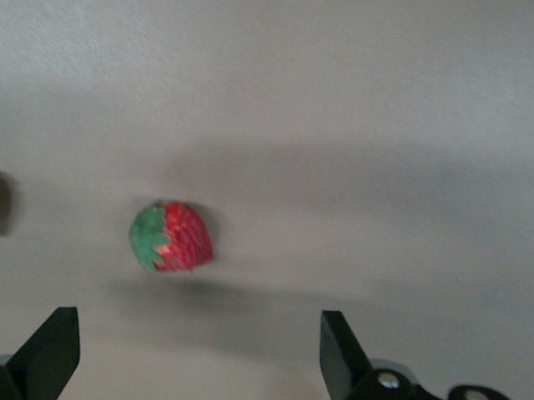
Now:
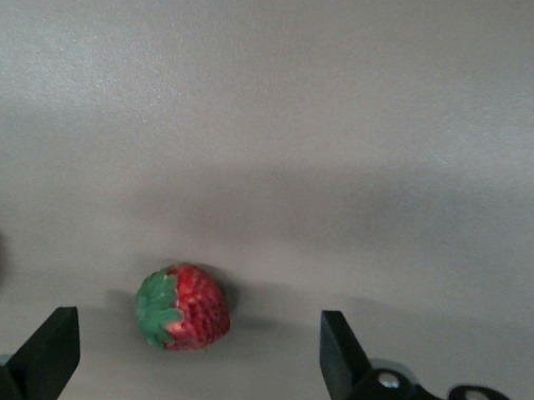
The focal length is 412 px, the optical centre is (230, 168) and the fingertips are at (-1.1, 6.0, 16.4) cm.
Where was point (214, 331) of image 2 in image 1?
[198, 255]
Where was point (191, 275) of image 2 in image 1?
[177, 208]
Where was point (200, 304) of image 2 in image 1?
[185, 231]
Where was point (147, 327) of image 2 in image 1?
[140, 250]
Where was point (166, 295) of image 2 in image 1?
[156, 224]
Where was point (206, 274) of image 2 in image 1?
[191, 209]
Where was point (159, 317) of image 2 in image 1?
[150, 241]
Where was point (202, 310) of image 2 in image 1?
[187, 236]
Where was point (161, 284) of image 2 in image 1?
[151, 215]
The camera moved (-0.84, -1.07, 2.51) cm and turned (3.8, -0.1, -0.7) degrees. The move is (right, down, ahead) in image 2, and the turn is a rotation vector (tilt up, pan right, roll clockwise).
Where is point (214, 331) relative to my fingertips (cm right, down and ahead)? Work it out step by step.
Match in image 1: (198, 255)
Lens distortion: small
Corrected for the turn = (198, 255) rotated by (-3.8, 0.1, 0.7) degrees = (197, 284)
Disparity in y = 284 - 331 = -47 px
Pixels from centre = 284 - 168 = 116 px
Depth = (focal length · move down - pixels from centre · move ahead) / disparity = (412 · (-1.07) - 116 · 2.51) / (-47) = (-440.84 - 291.16) / (-47) = -732 / (-47) = 15.6 cm
Right of the camera = (x - centre x) · depth / focal length = (214 - 230) · 15.6 / 412 = -0.6 cm
Down from the camera = (y - centre y) · depth / focal length = (331 - 168) · 15.6 / 412 = 6.2 cm
Offset = (right, down, depth) - fingertips = (-0.6, 6.2, 15.6) - (-1.1, 6.0, 16.4) = (0.5, 0.2, -0.8) cm
Is that point where the fingertips would close? yes
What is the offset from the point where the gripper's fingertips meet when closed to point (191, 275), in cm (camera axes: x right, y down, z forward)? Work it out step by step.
Match in image 1: (177, 208)
Lens distortion: small
Corrected for the turn = (177, 208) rotated by (-3.8, 0.1, 0.7) degrees = (177, 235)
Disparity in y = 235 - 275 = -40 px
Pixels from centre = 235 - 168 = 67 px
Depth = (focal length · move down - pixels from centre · move ahead) / disparity = (412 · (-1.07) - 67 · 2.51) / (-40) = (-440.84 - 168.17) / (-40) = -609.01 / (-40) = 15.2 cm
Right of the camera = (x - centre x) · depth / focal length = (191 - 230) · 15.2 / 412 = -1.4 cm
Down from the camera = (y - centre y) · depth / focal length = (275 - 168) · 15.2 / 412 = 3.9 cm
Offset = (right, down, depth) - fingertips = (-1.4, 3.9, 15.2) - (-1.1, 6.0, 16.4) = (-0.3, -2.1, -1.2) cm
Is that point where the fingertips would close? no
